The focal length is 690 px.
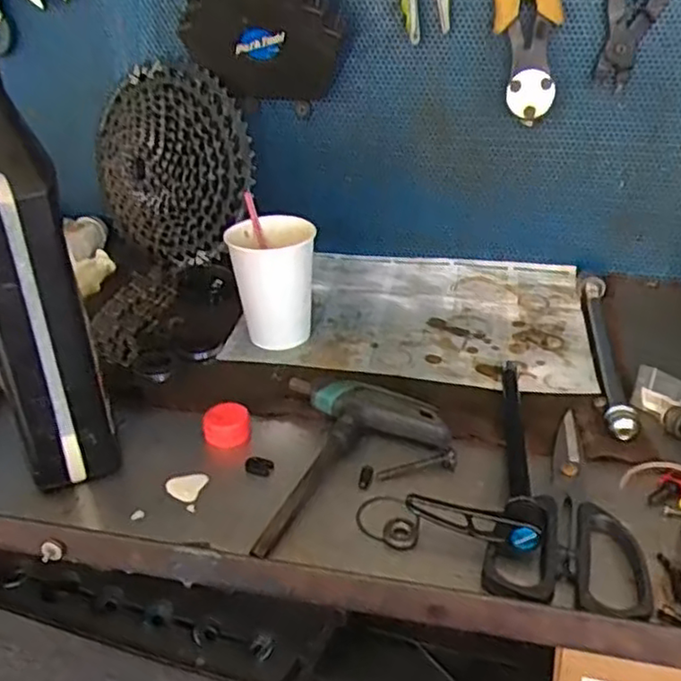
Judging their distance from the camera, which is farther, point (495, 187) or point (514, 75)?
point (495, 187)

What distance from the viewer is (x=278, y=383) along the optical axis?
525mm

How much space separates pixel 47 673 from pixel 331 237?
1.487 ft

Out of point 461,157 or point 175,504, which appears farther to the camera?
point 461,157

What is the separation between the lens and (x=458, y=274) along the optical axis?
0.687 m

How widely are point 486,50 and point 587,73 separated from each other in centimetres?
8.7

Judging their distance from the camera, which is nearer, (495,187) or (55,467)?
(55,467)

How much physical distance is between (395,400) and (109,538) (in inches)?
7.81

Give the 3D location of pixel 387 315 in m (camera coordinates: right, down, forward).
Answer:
(0.042, -0.022, 0.624)

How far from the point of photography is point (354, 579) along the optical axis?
0.350 m

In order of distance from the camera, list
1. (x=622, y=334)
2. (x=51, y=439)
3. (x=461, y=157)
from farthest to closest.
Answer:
(x=461, y=157), (x=622, y=334), (x=51, y=439)

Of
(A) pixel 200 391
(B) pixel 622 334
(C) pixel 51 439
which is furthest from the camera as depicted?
(B) pixel 622 334

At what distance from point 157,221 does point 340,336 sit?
235mm

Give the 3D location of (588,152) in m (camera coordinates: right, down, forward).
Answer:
(0.222, -0.169, 0.624)

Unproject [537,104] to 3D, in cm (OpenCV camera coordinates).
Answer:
(16.5, -19.8, 58.4)

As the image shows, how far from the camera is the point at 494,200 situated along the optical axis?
676 mm

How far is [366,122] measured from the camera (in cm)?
64.4

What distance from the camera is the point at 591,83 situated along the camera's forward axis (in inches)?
23.33

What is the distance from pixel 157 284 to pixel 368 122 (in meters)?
0.253

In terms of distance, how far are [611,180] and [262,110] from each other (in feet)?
1.066

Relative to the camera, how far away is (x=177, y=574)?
37.1 centimetres

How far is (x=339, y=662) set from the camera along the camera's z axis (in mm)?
455

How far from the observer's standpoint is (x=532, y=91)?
0.580m
